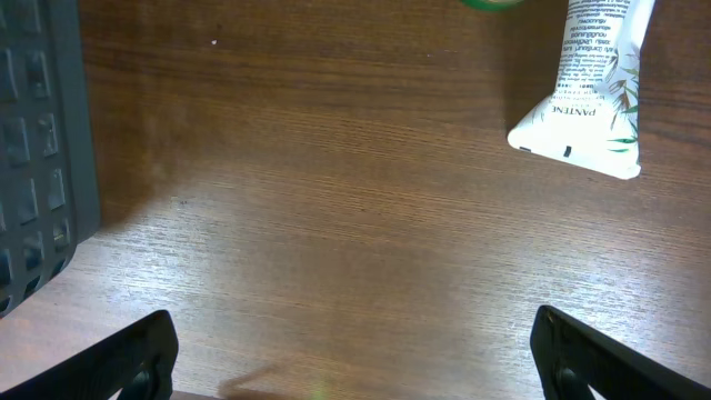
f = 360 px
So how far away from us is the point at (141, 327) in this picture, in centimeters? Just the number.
8.4
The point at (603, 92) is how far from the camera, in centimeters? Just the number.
19.3
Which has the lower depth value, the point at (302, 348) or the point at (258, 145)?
point at (258, 145)
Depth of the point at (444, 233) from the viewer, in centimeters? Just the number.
28.0
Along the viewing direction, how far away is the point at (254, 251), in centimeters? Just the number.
30.1
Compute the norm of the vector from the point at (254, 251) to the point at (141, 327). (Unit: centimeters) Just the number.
22.0
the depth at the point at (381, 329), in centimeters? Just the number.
31.3
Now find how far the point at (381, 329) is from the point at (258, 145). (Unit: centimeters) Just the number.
18.6
